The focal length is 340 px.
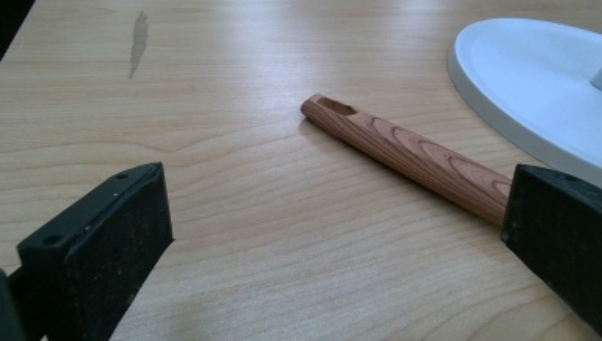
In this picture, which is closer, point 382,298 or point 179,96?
point 382,298

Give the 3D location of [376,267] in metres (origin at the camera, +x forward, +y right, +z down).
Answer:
(0.130, 0.029, 0.037)

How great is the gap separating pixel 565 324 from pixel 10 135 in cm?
24.4

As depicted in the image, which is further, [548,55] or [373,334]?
[548,55]

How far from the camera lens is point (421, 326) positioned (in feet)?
0.380

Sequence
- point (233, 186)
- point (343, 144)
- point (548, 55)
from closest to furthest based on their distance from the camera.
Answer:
point (233, 186), point (343, 144), point (548, 55)

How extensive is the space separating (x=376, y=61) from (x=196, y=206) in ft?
0.553

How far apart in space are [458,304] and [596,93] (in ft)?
0.656

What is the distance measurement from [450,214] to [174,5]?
0.835ft

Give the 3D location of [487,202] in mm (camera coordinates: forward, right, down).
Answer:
(139, 78, 13)

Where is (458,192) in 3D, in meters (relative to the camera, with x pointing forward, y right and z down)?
(0.145, 0.068, 0.010)

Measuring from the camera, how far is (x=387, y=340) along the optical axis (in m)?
0.112

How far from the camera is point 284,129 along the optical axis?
0.587 feet

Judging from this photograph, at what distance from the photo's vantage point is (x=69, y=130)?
0.528 ft

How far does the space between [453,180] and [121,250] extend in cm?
12.8

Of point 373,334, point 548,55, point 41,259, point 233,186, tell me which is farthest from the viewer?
point 548,55

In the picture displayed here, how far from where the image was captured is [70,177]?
14.2 centimetres

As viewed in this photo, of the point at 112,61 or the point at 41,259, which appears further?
the point at 112,61

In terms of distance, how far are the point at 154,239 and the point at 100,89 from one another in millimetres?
143

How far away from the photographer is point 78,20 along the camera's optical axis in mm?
234

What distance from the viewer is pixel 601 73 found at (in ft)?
0.740

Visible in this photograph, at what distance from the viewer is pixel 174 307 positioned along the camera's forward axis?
11.1cm

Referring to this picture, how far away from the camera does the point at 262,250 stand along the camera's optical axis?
129mm
